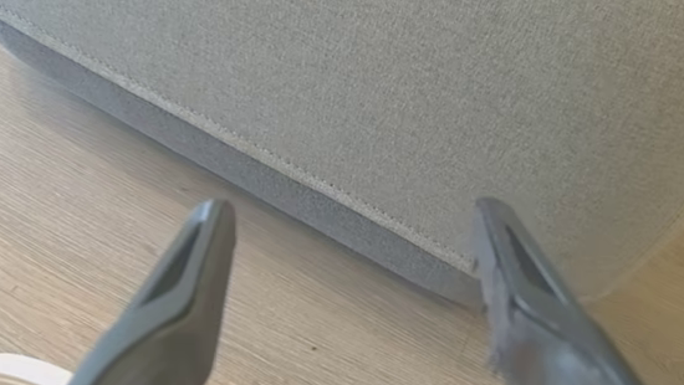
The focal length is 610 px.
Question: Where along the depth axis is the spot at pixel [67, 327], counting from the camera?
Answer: 424 mm

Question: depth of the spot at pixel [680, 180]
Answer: 316 mm

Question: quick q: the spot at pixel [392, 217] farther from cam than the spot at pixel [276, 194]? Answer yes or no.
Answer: no

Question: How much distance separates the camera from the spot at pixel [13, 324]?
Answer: 415 mm

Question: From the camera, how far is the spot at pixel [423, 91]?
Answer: 323 mm

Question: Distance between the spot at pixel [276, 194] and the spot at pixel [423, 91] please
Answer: 175 mm

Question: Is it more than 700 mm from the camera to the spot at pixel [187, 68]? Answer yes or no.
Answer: no

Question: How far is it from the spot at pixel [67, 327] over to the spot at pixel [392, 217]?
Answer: 230 mm

